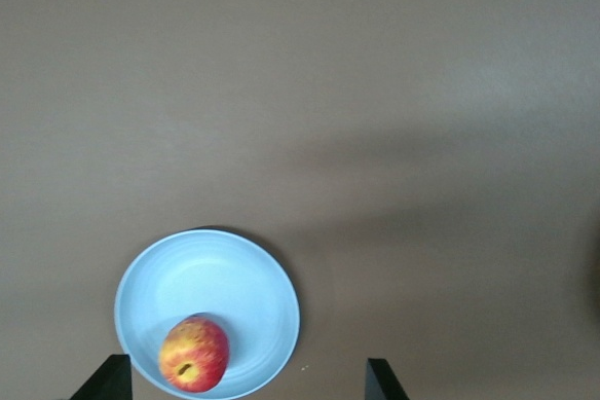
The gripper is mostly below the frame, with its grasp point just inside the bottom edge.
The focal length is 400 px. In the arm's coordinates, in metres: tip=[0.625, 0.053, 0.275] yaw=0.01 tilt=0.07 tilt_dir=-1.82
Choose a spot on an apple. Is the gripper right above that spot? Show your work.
Apple: pixel (194, 355)
Going straight down, the gripper lands at: (270, 247)
Offset right in the image ~ -0.075 m
Offset up in the image ~ -0.097 m
Image right, in the arm's axes = (cos(yaw), sin(yaw)) = (cos(0.01), sin(0.01)) = (1.000, 0.010)
Image up, in the arm's axes = (-sin(yaw), cos(yaw)) = (-0.010, 1.000)
Move = offset right * image right + offset up * image up = -0.075 * (1.000, 0.010) + (-0.097) * (-0.010, 1.000) = (-0.074, -0.098) m
New position = tip + move = (0.625, 0.053) + (-0.074, -0.098) = (0.551, -0.045) m
Distance to move = sqrt((-0.074)**2 + (-0.098)**2) = 0.123 m
Lined up (within 0.02 m)? 0.123 >= 0.02, so no
